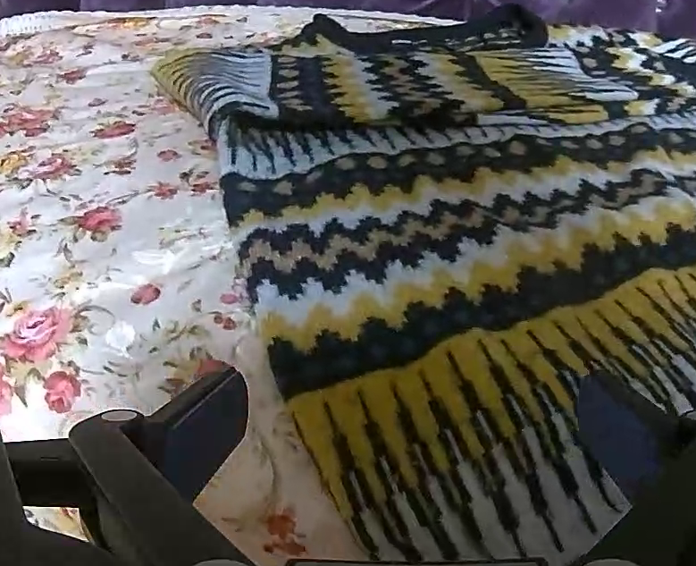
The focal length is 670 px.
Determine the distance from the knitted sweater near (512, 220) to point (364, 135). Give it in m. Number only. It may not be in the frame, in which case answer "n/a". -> 0.104
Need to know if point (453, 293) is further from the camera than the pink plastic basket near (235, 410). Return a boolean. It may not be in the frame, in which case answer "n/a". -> n/a
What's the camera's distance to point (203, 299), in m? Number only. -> 0.248
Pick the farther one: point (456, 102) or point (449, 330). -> point (456, 102)
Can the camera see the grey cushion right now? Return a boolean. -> False
